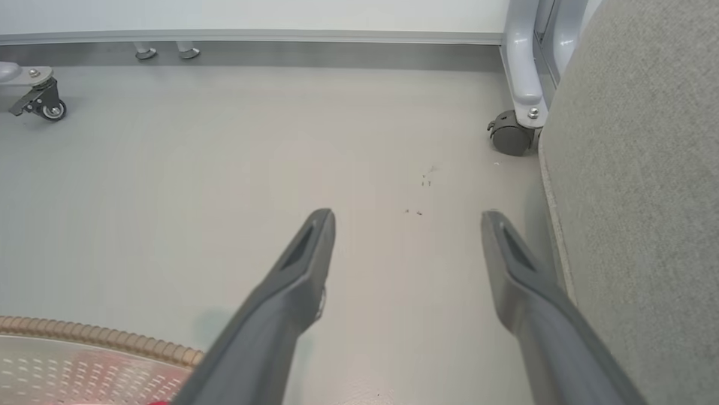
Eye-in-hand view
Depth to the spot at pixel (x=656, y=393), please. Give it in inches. roughly 6.1 inches
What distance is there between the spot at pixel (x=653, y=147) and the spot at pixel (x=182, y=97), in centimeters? roughly 66.5 centimeters
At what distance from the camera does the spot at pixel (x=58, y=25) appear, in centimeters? roughly 64.8 centimeters
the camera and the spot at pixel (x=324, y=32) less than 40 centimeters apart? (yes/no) no
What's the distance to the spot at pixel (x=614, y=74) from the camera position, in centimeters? roughly 21.2 centimeters
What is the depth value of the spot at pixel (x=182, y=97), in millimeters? roughly 641 millimeters
